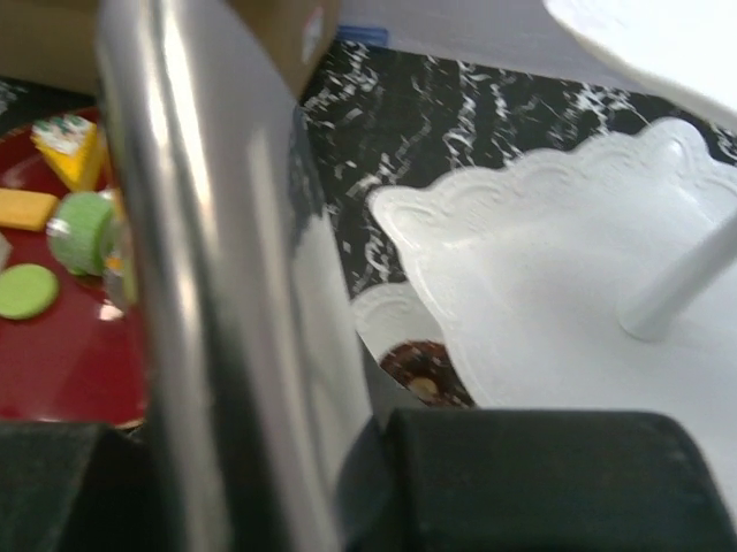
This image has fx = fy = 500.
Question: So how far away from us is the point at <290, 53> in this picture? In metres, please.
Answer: 0.409 metres.

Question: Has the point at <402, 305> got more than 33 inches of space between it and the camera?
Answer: Nope.

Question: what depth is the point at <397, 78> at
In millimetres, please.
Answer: 538 millimetres.

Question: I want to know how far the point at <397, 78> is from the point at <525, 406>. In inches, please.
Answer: 16.9 inches.

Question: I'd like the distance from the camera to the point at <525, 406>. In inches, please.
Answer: 7.8 inches.

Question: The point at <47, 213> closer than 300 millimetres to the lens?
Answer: Nope.

